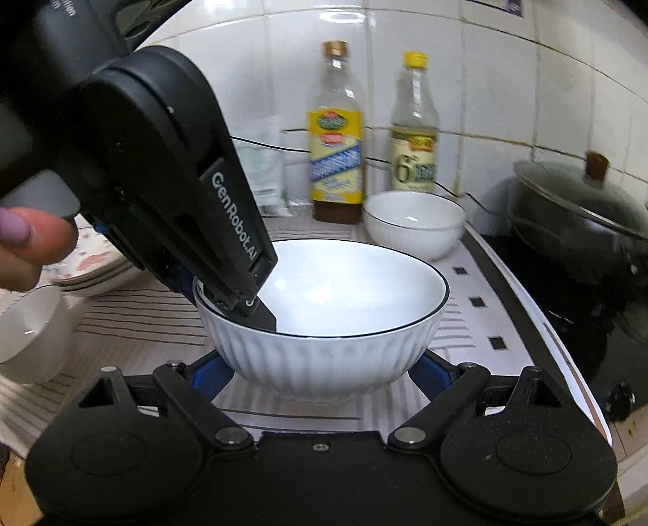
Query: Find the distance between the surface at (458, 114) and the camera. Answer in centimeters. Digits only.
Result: 40
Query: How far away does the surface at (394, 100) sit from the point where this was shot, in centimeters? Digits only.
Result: 40
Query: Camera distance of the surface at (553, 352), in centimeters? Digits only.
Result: 21
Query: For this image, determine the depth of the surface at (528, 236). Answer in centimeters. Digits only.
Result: 32
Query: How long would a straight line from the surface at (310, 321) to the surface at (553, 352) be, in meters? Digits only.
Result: 0.22
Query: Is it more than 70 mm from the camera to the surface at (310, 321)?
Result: yes
